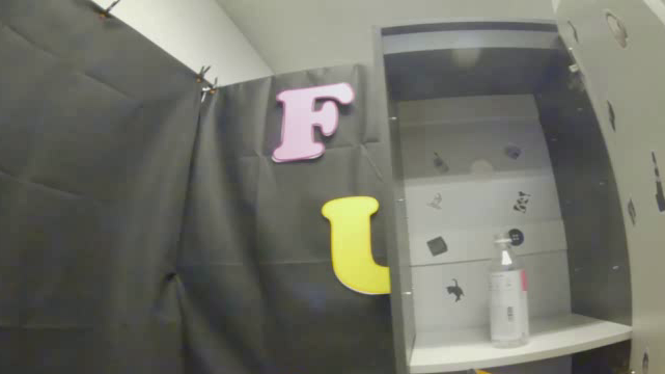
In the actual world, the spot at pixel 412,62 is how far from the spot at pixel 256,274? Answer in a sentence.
From the spot at pixel 412,62 to the spot at pixel 256,274 it is 774 millimetres.
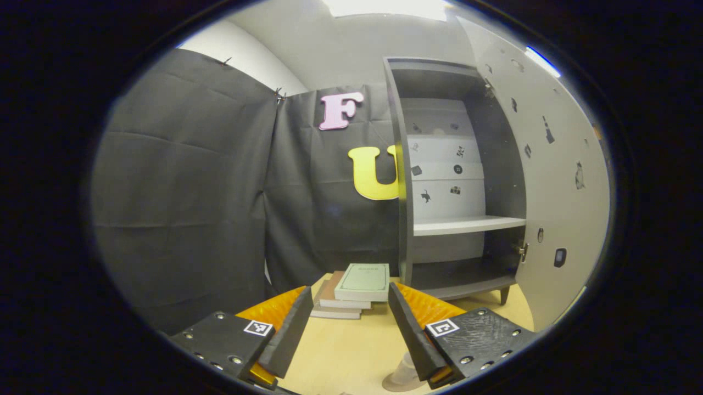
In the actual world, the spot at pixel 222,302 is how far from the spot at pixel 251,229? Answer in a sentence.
From the spot at pixel 222,302 to the spot at pixel 251,229 it is 476 millimetres.
